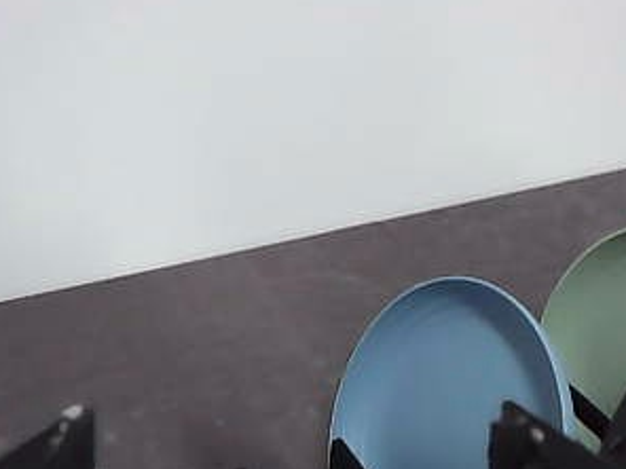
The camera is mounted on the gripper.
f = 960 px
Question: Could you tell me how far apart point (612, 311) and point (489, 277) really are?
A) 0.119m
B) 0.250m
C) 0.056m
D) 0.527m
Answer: B)

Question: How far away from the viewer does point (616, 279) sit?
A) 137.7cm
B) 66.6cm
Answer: B)

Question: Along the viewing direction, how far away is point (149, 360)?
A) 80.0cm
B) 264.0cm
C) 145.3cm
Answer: A)

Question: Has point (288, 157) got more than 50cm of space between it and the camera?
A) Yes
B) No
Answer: A)

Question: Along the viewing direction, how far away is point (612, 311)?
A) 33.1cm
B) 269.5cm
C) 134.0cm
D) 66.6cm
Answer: D)

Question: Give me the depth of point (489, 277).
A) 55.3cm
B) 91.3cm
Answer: B)

